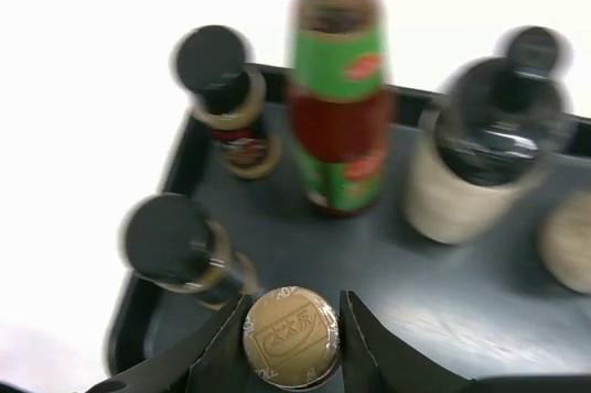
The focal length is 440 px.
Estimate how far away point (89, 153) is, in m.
0.325
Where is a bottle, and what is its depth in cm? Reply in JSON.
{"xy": [226, 86], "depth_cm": 21.2}
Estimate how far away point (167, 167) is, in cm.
31.7
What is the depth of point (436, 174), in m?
0.217
